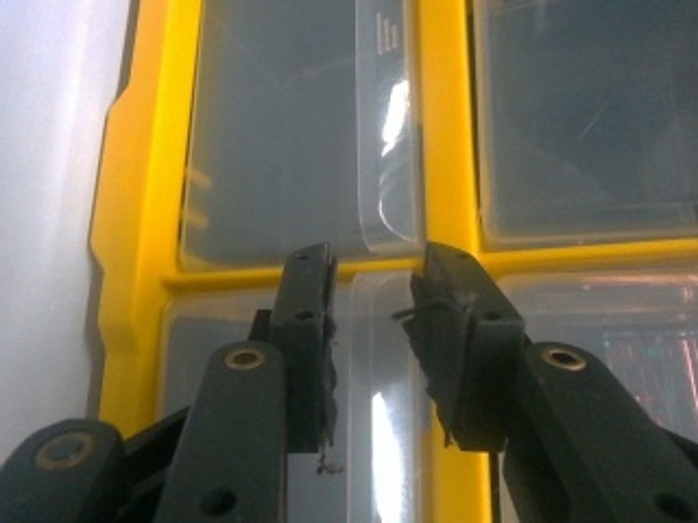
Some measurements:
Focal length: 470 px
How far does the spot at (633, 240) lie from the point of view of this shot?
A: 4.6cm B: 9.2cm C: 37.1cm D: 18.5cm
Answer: B
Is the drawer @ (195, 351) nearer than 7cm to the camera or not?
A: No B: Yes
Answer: A
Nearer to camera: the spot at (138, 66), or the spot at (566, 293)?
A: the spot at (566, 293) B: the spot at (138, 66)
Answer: A
